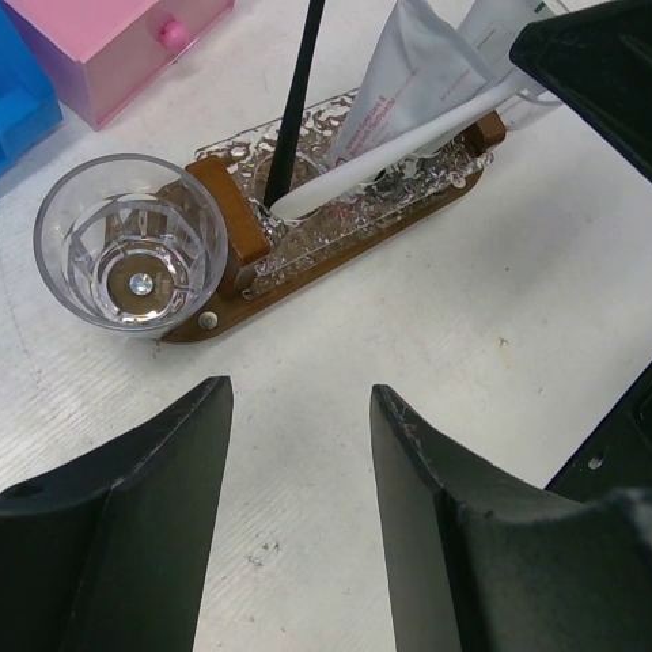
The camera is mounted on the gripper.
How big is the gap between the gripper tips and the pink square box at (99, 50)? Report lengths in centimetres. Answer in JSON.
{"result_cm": 25.4}
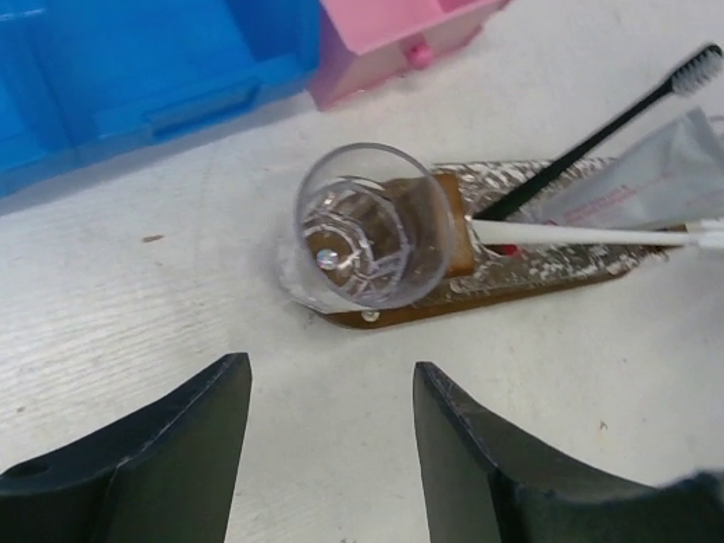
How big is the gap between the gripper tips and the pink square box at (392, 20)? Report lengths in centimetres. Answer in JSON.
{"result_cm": 36.7}
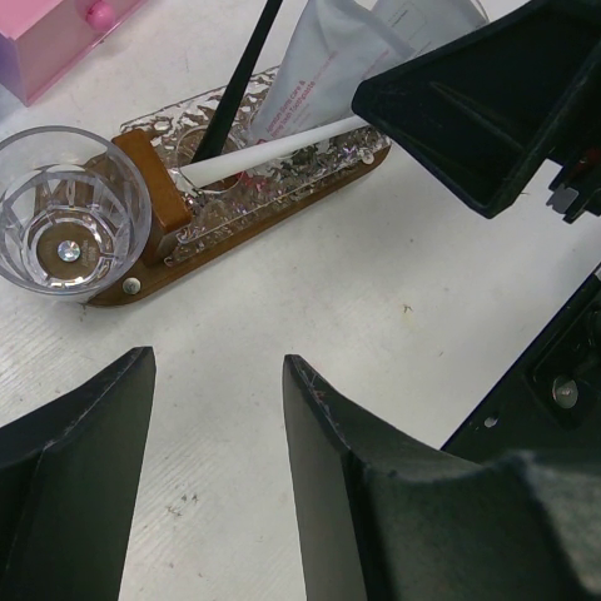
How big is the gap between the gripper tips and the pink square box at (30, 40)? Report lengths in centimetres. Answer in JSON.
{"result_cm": 25.6}
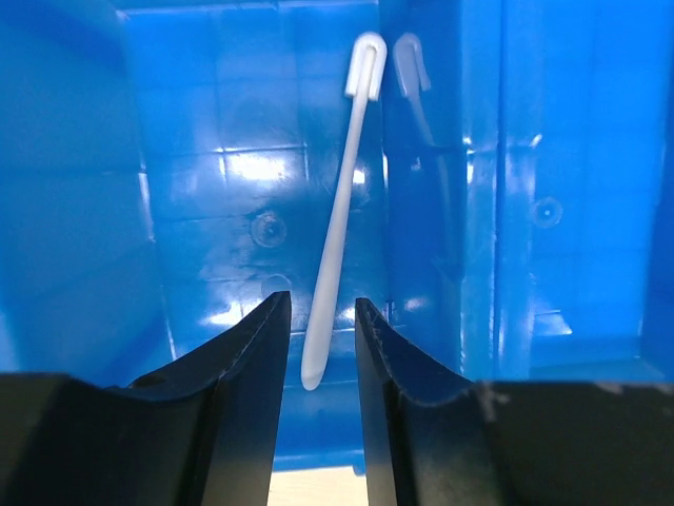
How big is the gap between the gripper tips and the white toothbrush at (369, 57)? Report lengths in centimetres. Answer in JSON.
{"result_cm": 12.3}
